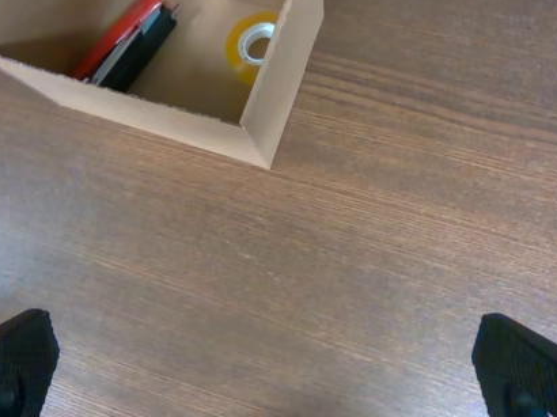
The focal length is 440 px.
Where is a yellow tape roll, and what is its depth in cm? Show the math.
Pixel: (253, 29)
Edge pixels: (236, 74), (258, 14)
Size in pixels = √((258 − 236)² + (74 − 14)²) = 64 px
True size ≈ 5.3 cm
Depth = focal length × true size ÷ size in pixels = 440 × 5.3 ÷ 64 = 36.4 cm
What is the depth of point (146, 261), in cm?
33.6
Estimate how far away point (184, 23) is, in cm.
37.4
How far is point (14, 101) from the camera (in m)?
0.384
